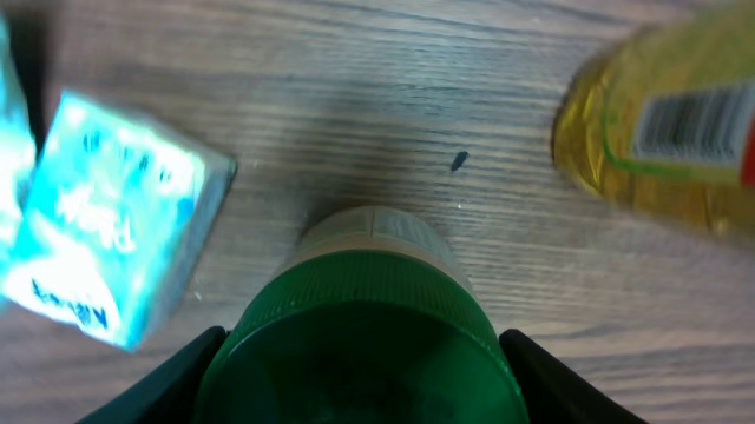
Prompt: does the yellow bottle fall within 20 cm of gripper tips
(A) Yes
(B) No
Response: (A)

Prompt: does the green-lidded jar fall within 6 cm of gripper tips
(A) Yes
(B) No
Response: (A)

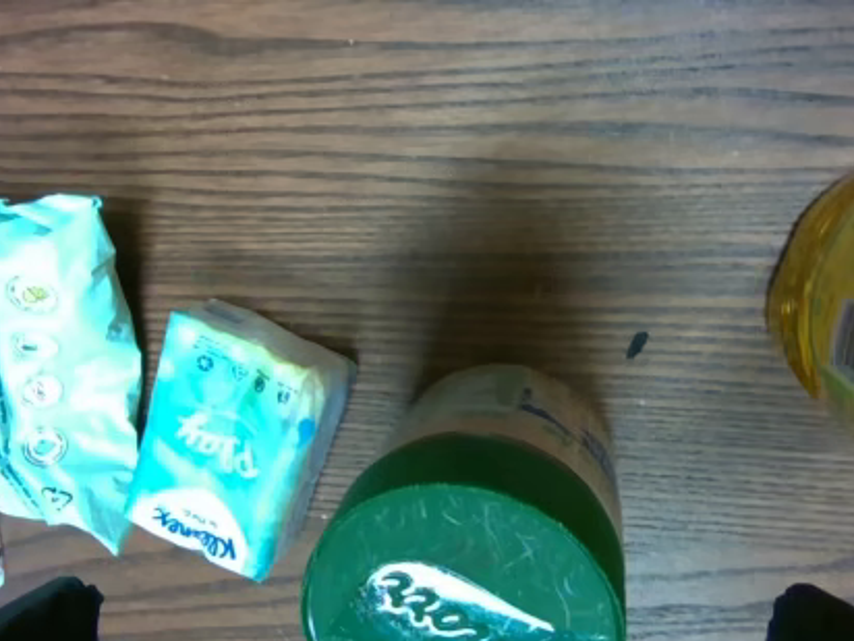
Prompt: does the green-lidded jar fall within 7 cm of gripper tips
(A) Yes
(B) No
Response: (A)

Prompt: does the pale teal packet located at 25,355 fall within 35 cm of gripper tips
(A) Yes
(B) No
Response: (A)

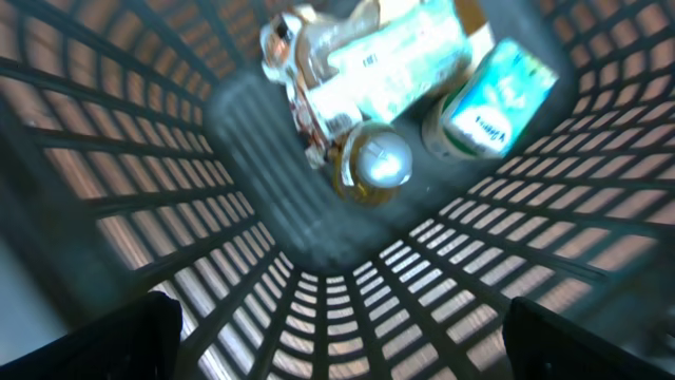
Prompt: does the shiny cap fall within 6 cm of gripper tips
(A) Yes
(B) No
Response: (B)

